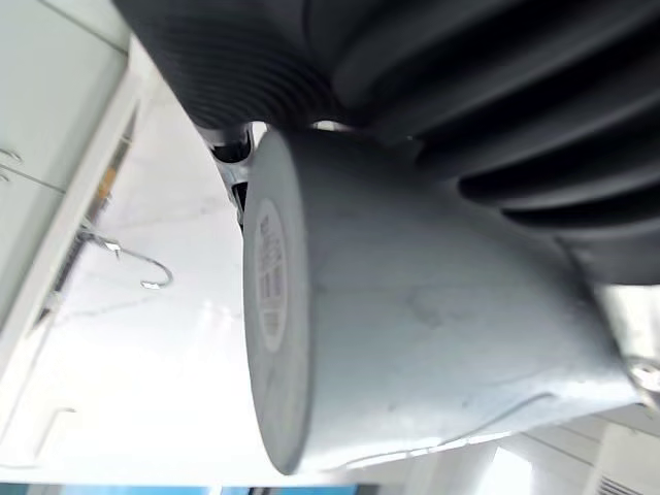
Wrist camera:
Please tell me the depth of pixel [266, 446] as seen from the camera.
around 0.073 m
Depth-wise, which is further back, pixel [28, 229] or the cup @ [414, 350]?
pixel [28, 229]
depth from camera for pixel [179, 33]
around 0.062 m
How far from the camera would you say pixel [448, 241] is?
around 0.067 m
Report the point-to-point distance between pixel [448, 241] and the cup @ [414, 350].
around 0.024 m
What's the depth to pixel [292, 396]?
around 0.063 m
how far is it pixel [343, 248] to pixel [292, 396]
around 0.032 m
